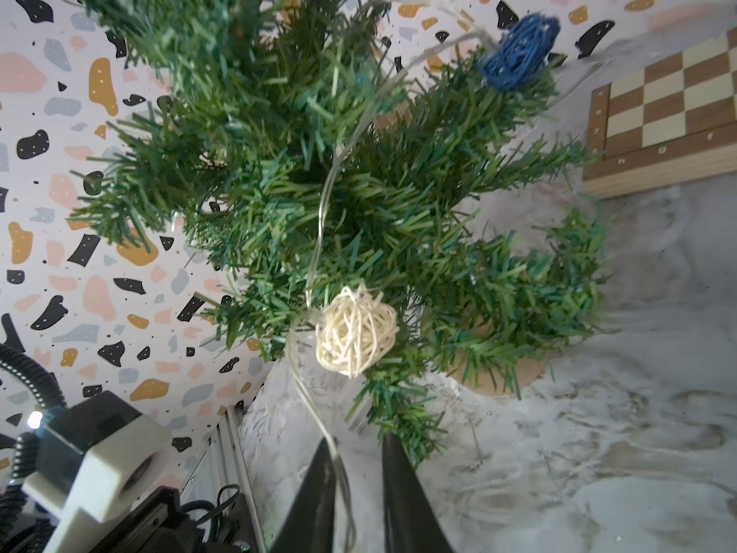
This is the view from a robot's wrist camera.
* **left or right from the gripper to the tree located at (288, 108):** left
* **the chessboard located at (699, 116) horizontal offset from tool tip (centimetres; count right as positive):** 26.4
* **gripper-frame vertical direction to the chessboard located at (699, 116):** up
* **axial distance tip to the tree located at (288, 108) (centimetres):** 7.9
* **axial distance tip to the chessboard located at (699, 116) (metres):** 0.208
